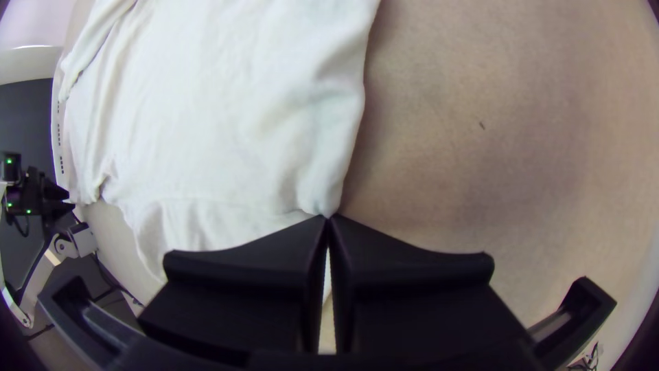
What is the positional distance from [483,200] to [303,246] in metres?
0.09

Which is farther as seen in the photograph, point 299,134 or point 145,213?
point 145,213

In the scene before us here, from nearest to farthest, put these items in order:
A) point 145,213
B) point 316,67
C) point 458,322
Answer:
point 458,322
point 316,67
point 145,213

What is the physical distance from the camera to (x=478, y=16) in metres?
0.08

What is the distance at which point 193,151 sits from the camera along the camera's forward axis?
0.13 metres

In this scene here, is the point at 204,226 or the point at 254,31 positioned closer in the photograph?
the point at 254,31

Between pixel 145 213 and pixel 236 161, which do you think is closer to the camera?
pixel 236 161

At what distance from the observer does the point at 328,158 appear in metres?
0.10

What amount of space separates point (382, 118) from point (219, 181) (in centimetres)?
10.0

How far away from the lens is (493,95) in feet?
0.27

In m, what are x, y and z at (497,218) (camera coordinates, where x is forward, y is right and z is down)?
(0.092, 0.082, 0.030)

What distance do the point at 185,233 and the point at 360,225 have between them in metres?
0.14

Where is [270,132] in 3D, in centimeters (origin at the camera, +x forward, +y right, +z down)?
(11.1, -2.9, -1.2)

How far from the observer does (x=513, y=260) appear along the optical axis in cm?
9.1

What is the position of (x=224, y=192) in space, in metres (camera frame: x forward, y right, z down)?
(0.129, -0.062, 0.021)

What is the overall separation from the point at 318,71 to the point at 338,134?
2.8 centimetres

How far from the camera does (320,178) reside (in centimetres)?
10.4

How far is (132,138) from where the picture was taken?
15.7cm

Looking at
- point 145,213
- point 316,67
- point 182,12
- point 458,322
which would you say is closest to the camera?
point 458,322

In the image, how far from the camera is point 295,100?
4.02 inches

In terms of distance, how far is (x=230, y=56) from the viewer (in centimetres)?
11.4

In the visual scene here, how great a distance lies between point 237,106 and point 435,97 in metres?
0.10

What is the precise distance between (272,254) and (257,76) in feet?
0.30
